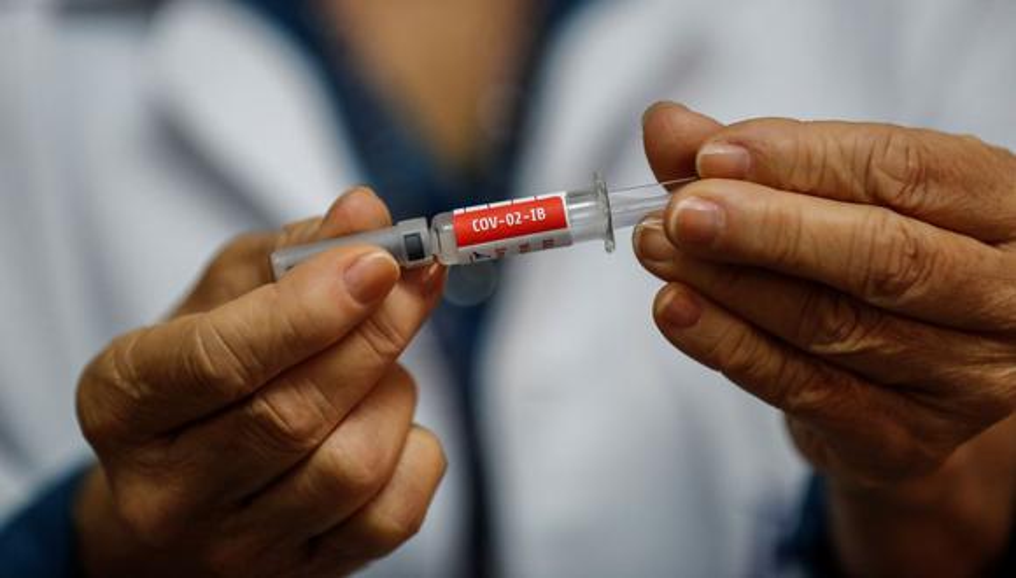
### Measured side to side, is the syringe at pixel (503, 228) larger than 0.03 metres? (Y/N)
N.

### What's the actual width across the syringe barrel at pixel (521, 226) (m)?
Just about 0.014 metres.

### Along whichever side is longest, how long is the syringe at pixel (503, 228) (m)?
It's 0.114 metres long.

